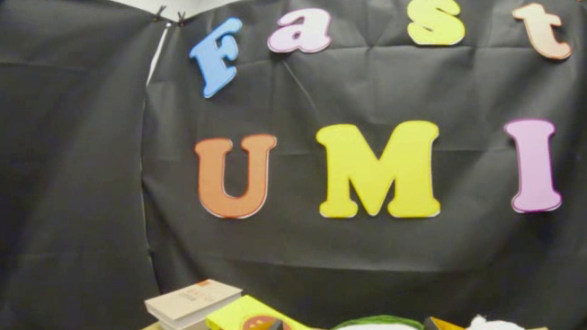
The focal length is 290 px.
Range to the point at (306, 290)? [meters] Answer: About 0.838 m
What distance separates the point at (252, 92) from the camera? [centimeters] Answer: About 101.0 cm
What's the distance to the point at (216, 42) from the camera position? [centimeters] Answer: About 111.2 cm
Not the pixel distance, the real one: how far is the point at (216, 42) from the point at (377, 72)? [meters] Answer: About 0.720 m
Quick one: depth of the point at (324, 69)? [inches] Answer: About 35.5 in
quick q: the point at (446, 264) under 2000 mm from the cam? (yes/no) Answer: Yes
